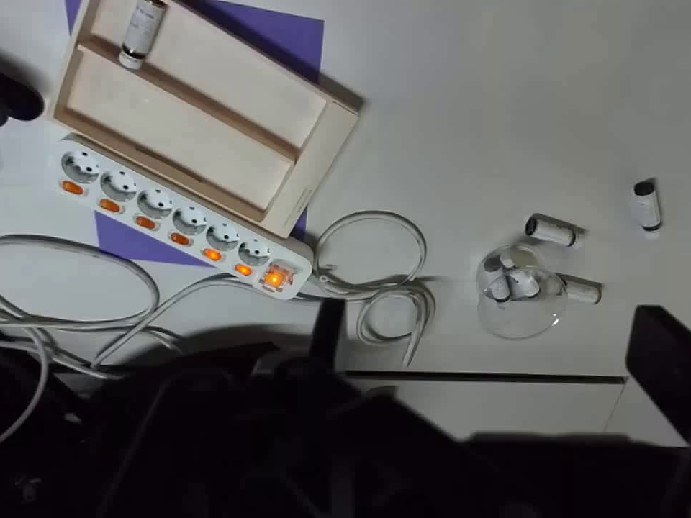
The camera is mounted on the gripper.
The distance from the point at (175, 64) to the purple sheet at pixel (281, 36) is 0.12 meters.
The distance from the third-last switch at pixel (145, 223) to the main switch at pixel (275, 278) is 0.17 meters.
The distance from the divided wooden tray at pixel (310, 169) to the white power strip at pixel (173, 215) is 0.17 meters.
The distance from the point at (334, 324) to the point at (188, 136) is 0.54 meters.
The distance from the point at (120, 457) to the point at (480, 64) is 0.63 meters.
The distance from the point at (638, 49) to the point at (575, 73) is 0.07 meters.
